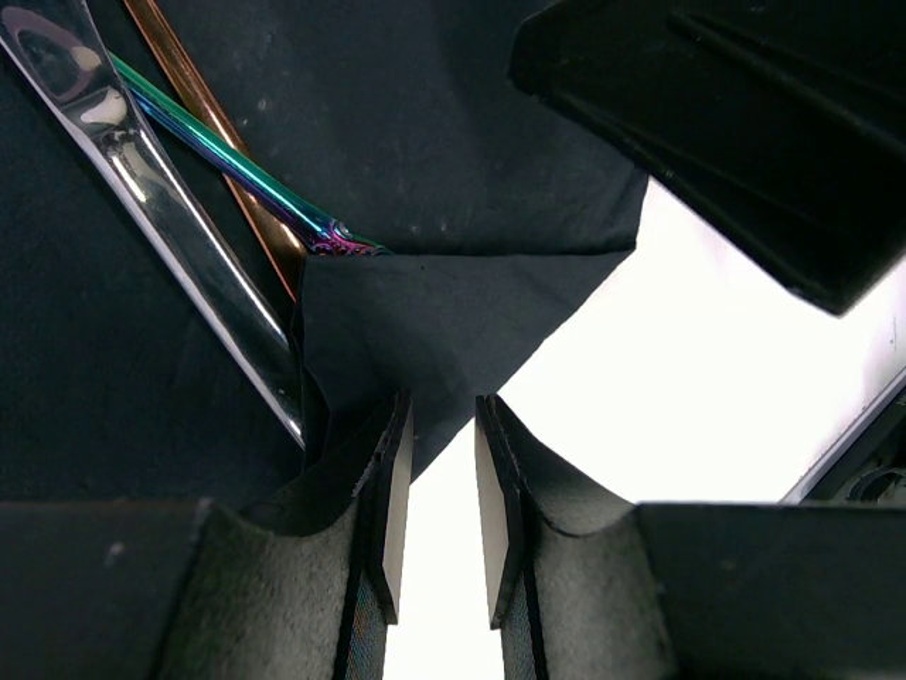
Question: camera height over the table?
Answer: Approximately 13.5 cm.

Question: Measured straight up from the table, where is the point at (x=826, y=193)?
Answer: Approximately 8.7 cm.

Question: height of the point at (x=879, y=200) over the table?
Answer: Approximately 9.4 cm.

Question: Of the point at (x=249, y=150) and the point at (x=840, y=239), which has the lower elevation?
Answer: The point at (x=249, y=150).

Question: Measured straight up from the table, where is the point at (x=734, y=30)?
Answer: Approximately 7.5 cm.

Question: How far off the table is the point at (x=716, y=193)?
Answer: Approximately 7.1 cm.

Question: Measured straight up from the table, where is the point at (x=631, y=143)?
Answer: Approximately 5.7 cm.

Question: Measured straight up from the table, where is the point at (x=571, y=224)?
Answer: Approximately 0.0 cm.

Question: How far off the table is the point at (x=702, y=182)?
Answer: Approximately 6.8 cm.

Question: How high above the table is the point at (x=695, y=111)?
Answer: Approximately 6.8 cm.

